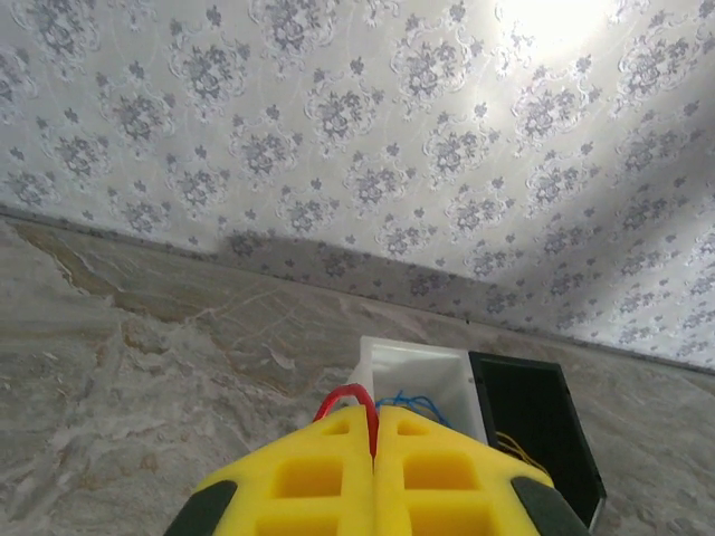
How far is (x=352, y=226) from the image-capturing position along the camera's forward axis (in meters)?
0.498

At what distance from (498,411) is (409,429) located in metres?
0.486

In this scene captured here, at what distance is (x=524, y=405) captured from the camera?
52.4 centimetres

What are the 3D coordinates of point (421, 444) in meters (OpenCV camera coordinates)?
(0.010, 0.030, 0.073)

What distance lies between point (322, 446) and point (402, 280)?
1.638 feet

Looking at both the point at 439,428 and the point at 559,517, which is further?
the point at 439,428

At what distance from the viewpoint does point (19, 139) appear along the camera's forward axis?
0.418 meters

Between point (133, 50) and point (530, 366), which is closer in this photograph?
point (133, 50)

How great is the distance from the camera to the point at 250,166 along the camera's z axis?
0.439 metres

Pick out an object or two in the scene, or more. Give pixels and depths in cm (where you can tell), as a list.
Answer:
- cable (346,392)
- white box (413,369): 47.0 cm
- black box (536,424): 50.0 cm

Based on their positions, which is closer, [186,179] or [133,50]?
[133,50]

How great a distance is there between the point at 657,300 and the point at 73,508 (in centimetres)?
69.4

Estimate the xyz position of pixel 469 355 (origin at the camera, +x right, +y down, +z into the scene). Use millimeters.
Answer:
(113, 92, 465)

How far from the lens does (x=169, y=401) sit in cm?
41.1

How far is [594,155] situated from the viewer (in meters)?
0.424

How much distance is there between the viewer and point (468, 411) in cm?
42.8

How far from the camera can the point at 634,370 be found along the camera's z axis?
65.7 cm

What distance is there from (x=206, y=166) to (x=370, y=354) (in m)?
0.249
